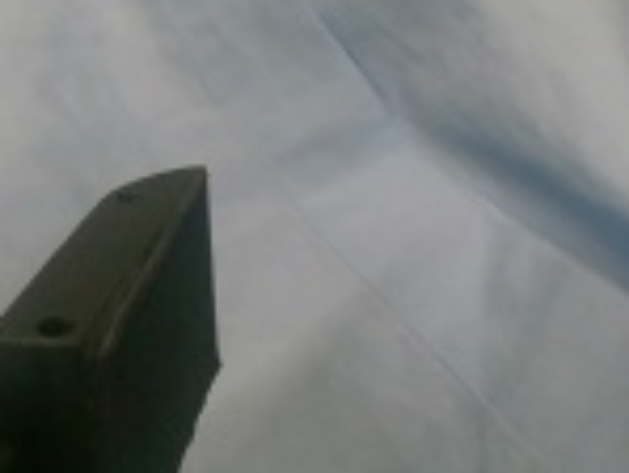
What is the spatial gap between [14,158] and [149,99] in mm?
25

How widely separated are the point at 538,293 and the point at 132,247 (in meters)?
0.06

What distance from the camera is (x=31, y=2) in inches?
6.79

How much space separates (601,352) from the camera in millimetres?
116

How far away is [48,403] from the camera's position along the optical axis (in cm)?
7.0

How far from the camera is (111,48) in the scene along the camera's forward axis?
16.6cm

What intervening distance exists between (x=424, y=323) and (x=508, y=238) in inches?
0.76

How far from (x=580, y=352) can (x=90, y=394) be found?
70mm

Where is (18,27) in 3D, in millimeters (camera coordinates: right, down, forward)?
(-54, -39, 170)

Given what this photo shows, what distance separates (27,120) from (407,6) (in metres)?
0.07

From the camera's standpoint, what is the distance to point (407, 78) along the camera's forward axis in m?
0.15

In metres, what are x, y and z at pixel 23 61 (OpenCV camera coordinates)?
(-0.052, -0.032, 0.168)

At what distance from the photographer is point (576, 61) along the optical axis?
142 millimetres

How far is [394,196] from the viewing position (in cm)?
14.3

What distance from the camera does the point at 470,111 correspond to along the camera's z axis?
0.479 ft

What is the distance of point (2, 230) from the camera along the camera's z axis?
0.487 ft

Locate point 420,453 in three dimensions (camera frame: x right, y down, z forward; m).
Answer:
(0.015, 0.030, 0.130)
